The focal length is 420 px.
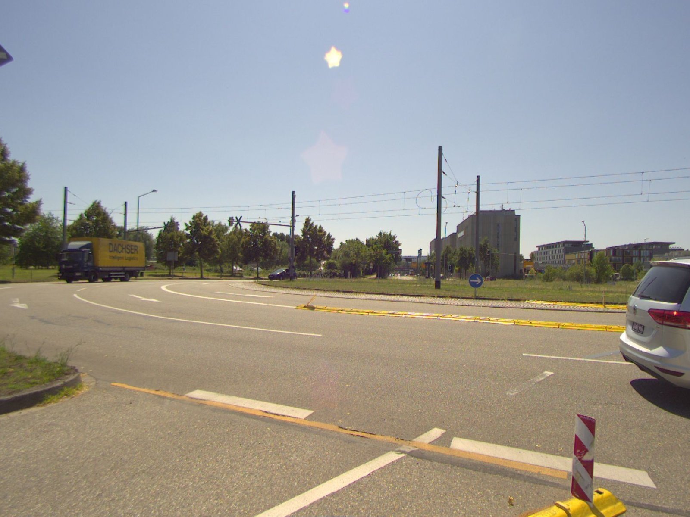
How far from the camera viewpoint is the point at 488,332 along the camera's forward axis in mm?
8924

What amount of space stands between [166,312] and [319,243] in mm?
63245

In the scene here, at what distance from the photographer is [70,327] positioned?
910 centimetres

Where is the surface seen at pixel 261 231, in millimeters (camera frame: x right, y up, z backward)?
(-13393, 4179, -68393)

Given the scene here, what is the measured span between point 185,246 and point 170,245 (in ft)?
19.9

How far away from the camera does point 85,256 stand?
113 ft

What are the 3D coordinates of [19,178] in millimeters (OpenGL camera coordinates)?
(-25891, 6165, -33566)

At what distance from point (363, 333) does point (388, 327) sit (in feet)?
3.02

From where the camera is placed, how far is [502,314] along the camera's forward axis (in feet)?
39.8

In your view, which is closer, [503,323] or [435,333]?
[435,333]

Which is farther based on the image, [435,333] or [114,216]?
[114,216]

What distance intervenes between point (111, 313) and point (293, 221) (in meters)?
31.6

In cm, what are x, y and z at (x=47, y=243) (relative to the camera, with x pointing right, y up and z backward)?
(-5186, 247, -7349)

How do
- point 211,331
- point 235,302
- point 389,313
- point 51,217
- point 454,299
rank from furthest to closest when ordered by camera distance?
point 51,217 > point 454,299 > point 235,302 > point 389,313 > point 211,331

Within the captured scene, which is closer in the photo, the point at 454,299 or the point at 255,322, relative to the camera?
the point at 255,322

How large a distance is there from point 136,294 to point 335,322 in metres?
10.9

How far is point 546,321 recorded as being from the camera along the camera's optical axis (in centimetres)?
1060

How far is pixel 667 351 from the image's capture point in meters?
4.54

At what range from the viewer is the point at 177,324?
30.9 ft

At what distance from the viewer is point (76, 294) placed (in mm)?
17235

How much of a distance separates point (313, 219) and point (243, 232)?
13.3 metres

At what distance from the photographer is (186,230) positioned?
61.1 meters

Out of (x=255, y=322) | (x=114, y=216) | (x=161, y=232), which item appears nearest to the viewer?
(x=255, y=322)
